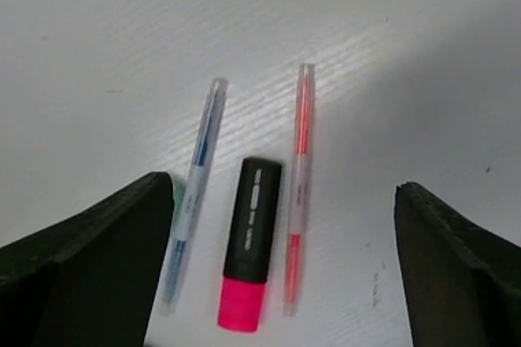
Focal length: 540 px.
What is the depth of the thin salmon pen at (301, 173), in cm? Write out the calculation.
Real size ≈ 15.5 cm
Opposite edges: (291, 313), (309, 63)
Size in the image = √((309 − 291)² + (313 − 63)²) = 251 px
Distance = focal length × real size ÷ size in the image = 540 × 15.5 ÷ 251 = 33.3 cm
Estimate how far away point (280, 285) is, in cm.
33.5
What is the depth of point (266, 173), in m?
0.318
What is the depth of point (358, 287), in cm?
32.8
